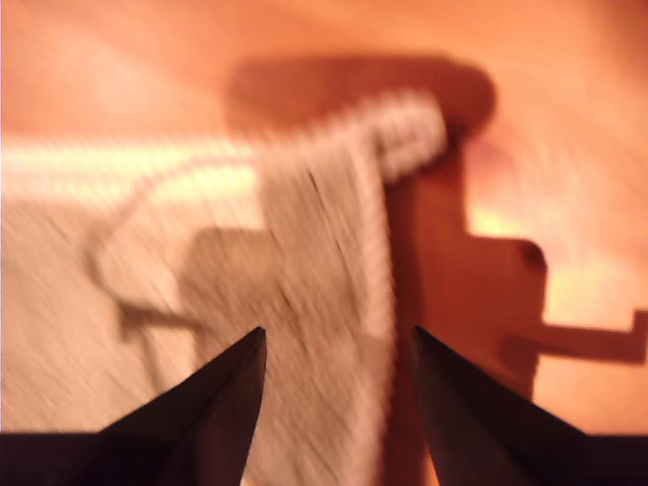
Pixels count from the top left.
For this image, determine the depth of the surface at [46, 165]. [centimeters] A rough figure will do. 20 centimeters
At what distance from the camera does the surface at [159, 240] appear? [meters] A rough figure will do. 0.19 meters
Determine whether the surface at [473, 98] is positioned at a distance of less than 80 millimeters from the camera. nope
